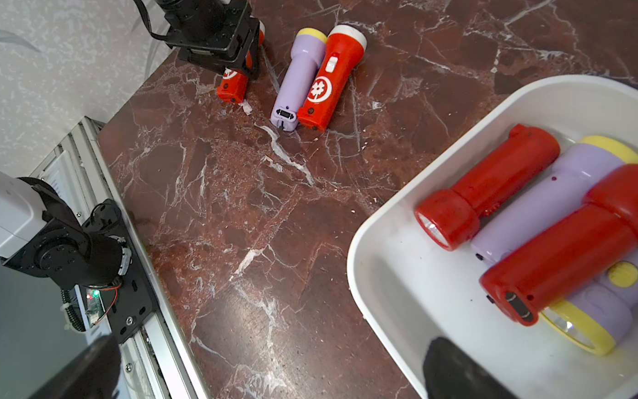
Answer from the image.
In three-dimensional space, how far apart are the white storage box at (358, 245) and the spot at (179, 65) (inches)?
17.4 in.
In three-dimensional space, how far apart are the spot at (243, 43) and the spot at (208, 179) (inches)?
6.9 in.
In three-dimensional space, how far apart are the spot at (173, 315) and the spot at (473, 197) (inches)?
13.8 in.
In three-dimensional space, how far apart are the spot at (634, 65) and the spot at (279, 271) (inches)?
14.9 in.
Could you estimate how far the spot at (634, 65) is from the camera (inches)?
12.6 in.
